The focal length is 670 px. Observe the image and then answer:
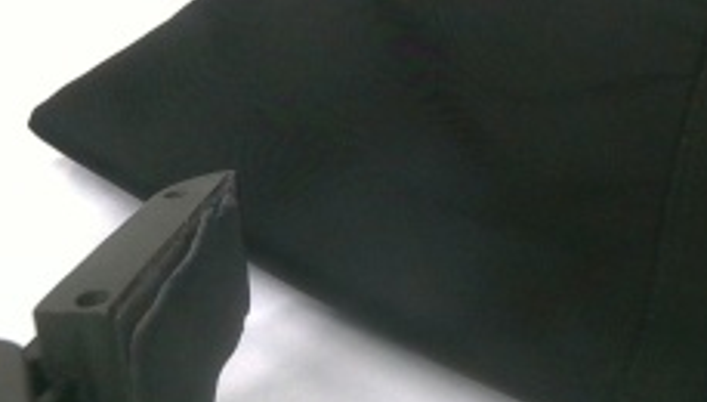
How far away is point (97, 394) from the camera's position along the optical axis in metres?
0.07

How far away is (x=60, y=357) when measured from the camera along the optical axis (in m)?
0.07

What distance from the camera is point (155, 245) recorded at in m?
0.08

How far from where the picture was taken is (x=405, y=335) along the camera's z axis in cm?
14.8

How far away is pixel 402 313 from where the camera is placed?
0.15m
